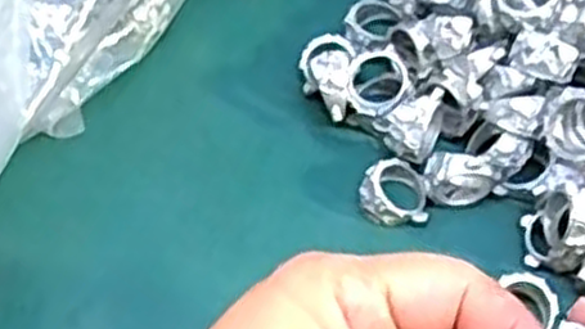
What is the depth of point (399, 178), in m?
0.329
